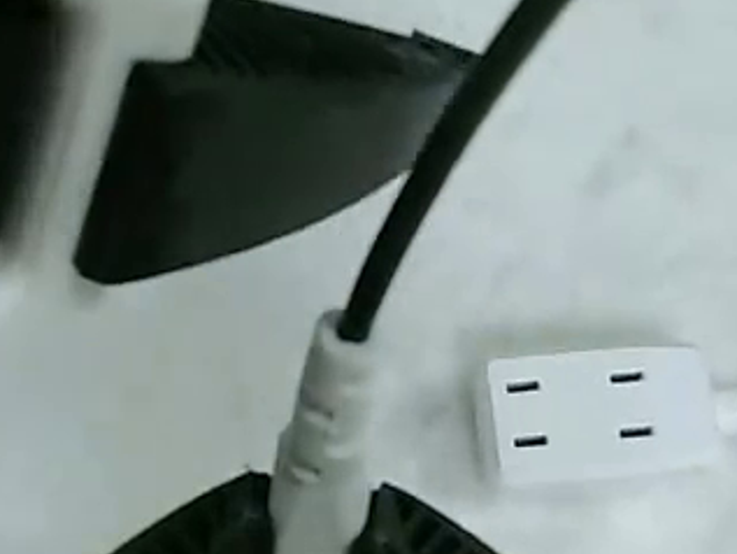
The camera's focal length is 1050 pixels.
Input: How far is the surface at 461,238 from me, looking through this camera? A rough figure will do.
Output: about 0.27 metres
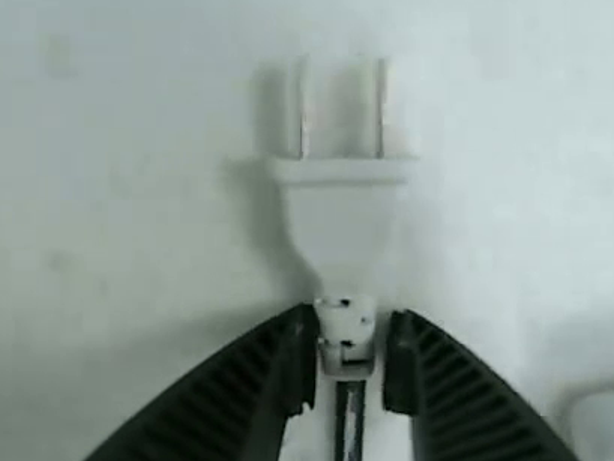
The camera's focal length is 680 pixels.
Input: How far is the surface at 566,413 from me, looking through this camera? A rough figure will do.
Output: about 0.13 metres
